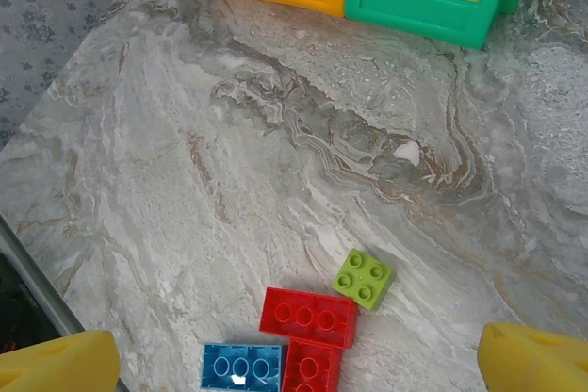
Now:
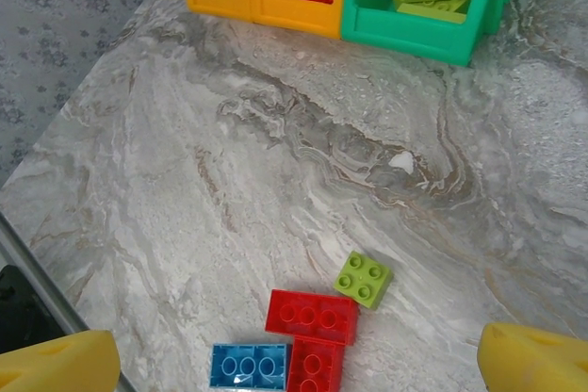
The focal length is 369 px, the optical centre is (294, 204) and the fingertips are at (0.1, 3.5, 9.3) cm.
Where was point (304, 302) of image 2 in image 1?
[301, 301]
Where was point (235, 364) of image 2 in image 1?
[227, 364]
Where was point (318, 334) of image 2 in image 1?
[316, 336]
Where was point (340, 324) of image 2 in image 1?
[339, 326]
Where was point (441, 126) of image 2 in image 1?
[450, 115]
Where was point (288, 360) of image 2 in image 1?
[283, 362]
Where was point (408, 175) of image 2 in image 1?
[414, 167]
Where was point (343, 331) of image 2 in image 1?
[341, 333]
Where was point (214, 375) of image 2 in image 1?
[206, 375]
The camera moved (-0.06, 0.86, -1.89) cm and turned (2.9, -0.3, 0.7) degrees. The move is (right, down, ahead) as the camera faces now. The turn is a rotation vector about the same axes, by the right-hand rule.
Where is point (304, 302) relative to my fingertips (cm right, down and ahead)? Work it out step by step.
Match in image 1: (301, 301)
Lens distortion: small
Without the rotation = (301, 301) rotated by (-2.9, 0.3, -0.7) degrees = (304, 321)
Disparity in y = 321 - 302 = 19 px
Pixels from centre = 321 - 204 = 117 px
Depth = (focal length · move down - pixels from centre · move ahead) / disparity = (369 · 0.86 - 117 · (-1.89)) / 19 = (317.34 - (-221.13)) / 19 = 538.47 / 19 = 28.3 cm
Right of the camera = (x - centre x) · depth / focal length = (304 - 294) · 28.3 / 369 = 0.8 cm
Down from the camera = (y - centre y) · depth / focal length = (302 - 204) · 28.3 / 369 = 7.5 cm
Offset = (right, down, depth) - fingertips = (0.8, 7.5, 28.3) - (0.1, 3.5, 9.3) = (0.7, 4.0, 19.0) cm
Is that point where the fingertips would close? no
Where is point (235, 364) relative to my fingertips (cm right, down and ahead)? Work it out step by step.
Match in image 1: (227, 364)
Lens distortion: small
Without the rotation = (227, 364) rotated by (-2.9, 0.3, -0.7) degrees = (230, 387)
Disparity in y = 387 - 364 = 23 px
Pixels from centre = 387 - 204 = 183 px
Depth = (focal length · move down - pixels from centre · move ahead) / disparity = (369 · 0.86 - 183 · (-1.89)) / 23 = (317.34 - (-345.87)) / 23 = 663.21 / 23 = 28.8 cm
Right of the camera = (x - centre x) · depth / focal length = (235 - 294) · 28.8 / 369 = -4.6 cm
Down from the camera = (y - centre y) · depth / focal length = (364 - 204) · 28.8 / 369 = 12.5 cm
Offset = (right, down, depth) - fingertips = (-4.6, 12.5, 28.8) - (0.1, 3.5, 9.3) = (-4.7, 9.0, 19.5) cm
Is that point where the fingertips would close? no
